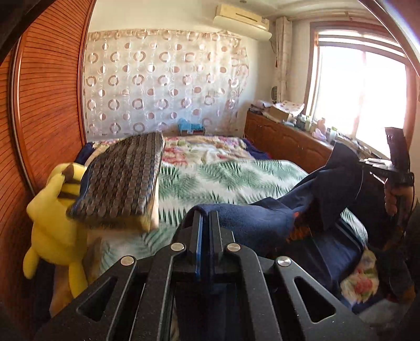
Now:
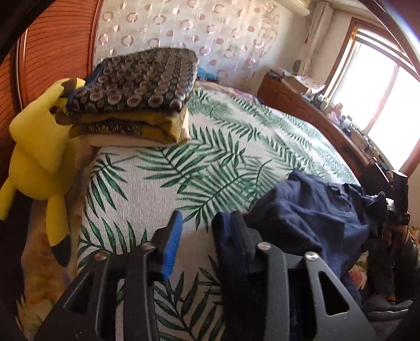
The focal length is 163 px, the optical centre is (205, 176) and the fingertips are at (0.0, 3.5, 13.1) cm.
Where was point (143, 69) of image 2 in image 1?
[117, 176]
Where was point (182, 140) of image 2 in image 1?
[153, 228]
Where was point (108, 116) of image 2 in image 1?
[101, 219]
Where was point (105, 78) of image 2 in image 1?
[93, 187]
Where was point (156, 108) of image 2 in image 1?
[128, 216]
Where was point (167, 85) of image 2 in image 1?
[133, 194]
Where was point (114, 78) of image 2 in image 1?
[99, 187]
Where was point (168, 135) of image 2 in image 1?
[141, 229]
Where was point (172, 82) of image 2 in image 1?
[136, 189]
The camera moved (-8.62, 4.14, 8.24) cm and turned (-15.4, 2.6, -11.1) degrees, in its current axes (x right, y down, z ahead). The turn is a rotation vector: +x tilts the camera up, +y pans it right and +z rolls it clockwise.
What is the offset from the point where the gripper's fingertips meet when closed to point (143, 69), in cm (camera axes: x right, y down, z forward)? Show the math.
Same point in image 1: (117, 176)
Lens distortion: too large to triangulate
Depth by eye: about 17.6 cm
Right of the camera: about -8.5 cm
Down from the camera: about -14.8 cm
From the fingertips = (right, down, depth) - fingertips = (-8.5, -14.8, 17.6) - (0.0, 3.5, 13.1) = (-8.5, -18.3, 4.5) cm
Would the fingertips close on that exact spot? no
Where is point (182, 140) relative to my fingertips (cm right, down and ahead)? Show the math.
Same point in image 1: (153, 228)
Lens distortion: too large to triangulate
Depth by eye: about 19.4 cm
Right of the camera = (x - centre x) * depth / focal length = (182 - 205) * 19.4 / 163 = -2.7 cm
Down from the camera = (y - centre y) * depth / focal length = (140 - 176) * 19.4 / 163 = -4.3 cm
From the fingertips = (right, down, depth) - fingertips = (-2.7, -4.3, 19.4) - (0.0, 3.5, 13.1) = (-2.7, -7.8, 6.3) cm
Would the fingertips close on that exact spot? no
